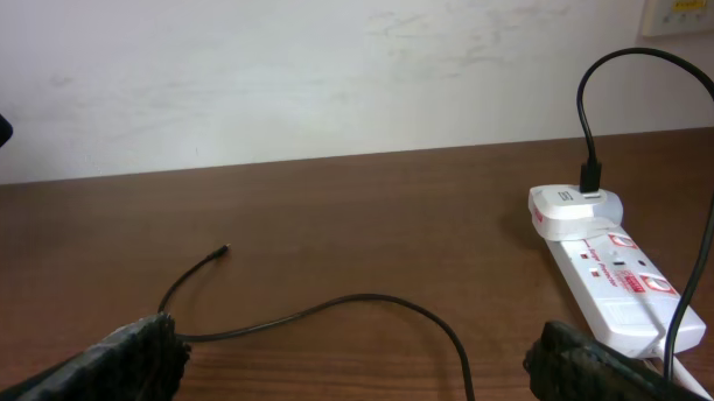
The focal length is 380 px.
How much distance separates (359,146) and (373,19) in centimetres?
19.3

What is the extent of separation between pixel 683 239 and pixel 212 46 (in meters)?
0.628

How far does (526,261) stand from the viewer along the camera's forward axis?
35.8 centimetres

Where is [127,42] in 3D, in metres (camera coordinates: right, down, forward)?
(-0.349, -0.241, 0.572)

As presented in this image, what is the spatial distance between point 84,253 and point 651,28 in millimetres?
787

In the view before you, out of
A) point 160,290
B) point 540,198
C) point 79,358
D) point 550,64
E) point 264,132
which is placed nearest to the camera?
point 79,358

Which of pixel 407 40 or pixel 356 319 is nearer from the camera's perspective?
pixel 356 319

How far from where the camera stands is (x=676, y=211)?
1.301ft

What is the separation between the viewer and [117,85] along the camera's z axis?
0.609 metres

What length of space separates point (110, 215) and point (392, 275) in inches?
17.56

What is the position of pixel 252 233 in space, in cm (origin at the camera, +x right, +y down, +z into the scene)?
(-12.7, 4.0, 46.3)

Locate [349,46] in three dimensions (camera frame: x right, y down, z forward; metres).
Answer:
(-0.011, -0.225, 0.548)

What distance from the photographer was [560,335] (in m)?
0.084

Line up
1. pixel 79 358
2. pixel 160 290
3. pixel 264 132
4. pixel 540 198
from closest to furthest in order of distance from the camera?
pixel 79 358 < pixel 540 198 < pixel 160 290 < pixel 264 132

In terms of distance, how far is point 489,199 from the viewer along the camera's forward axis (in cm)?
46.2

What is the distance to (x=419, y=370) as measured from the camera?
10.81 inches

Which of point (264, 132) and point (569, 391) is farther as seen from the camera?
point (264, 132)

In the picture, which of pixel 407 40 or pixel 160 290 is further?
pixel 407 40

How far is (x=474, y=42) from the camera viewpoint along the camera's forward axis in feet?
1.738

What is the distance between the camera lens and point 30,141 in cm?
67.4

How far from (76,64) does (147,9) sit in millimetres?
162

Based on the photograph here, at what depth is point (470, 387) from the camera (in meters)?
0.256

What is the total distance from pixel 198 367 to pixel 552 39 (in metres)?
0.577
